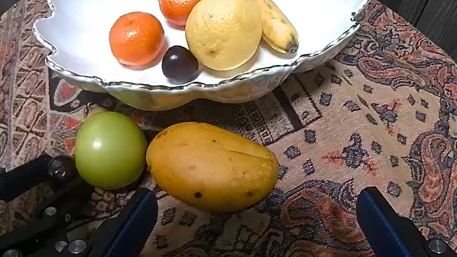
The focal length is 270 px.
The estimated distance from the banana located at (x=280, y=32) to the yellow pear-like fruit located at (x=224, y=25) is 4.7cm.
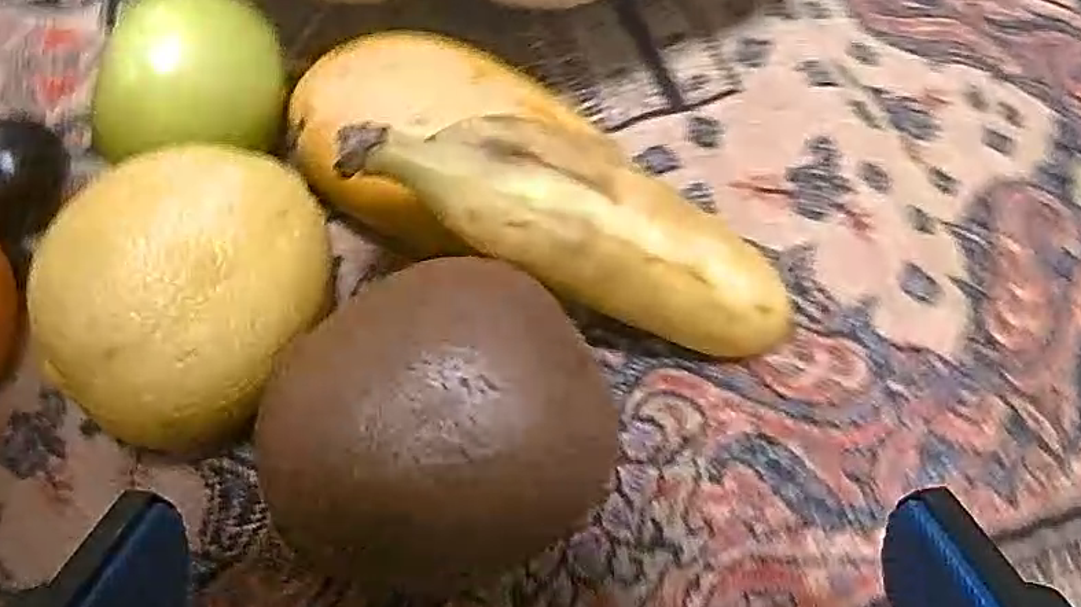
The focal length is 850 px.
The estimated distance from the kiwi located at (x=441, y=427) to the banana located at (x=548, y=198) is 4.5cm.
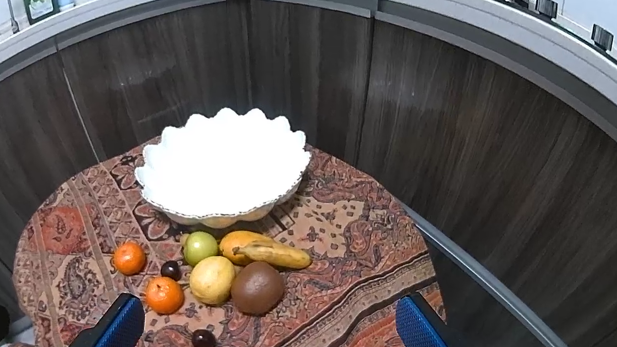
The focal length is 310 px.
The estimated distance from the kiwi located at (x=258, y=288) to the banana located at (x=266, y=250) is 5.1cm.
